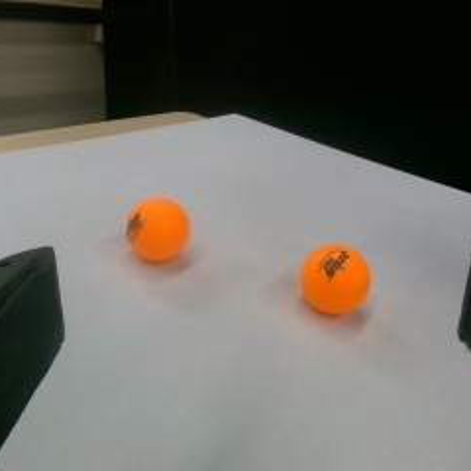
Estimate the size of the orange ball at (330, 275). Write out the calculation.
True span ≈ 3.7 cm
Edges: (310, 255), (358, 303)
Span in pixels = √((358 − 310)² + (303 − 255)²) = 68 px
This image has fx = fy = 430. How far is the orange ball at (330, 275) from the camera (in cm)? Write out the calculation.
Depth = focal length × true span / span in pixels = 430 × 3.7 / 68 = 23.4 cm
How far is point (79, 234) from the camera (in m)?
0.287
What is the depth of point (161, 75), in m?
1.384
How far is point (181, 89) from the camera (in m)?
1.367
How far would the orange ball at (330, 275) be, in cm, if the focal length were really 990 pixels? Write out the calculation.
Depth = focal length × true span / span in pixels = 990 × 3.7 / 68 = 53.9 cm
